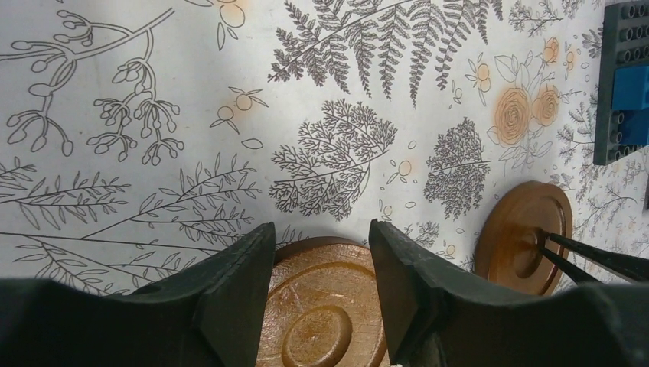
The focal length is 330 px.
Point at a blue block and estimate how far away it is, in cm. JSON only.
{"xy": [631, 76], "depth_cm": 25.0}
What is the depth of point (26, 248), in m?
0.111
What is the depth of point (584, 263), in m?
0.310
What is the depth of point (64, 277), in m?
0.118
